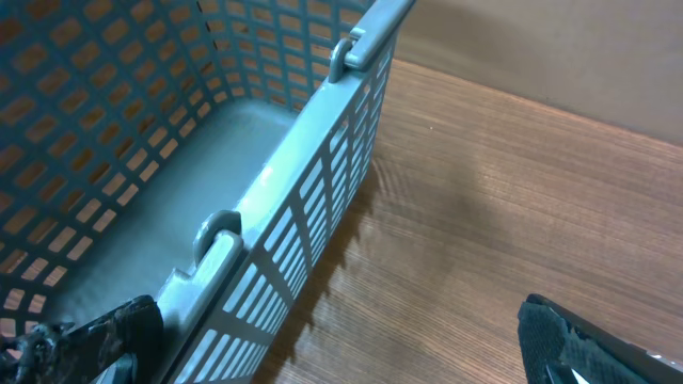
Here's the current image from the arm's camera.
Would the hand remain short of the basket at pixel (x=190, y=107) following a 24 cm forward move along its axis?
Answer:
yes
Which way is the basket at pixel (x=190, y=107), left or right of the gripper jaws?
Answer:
left
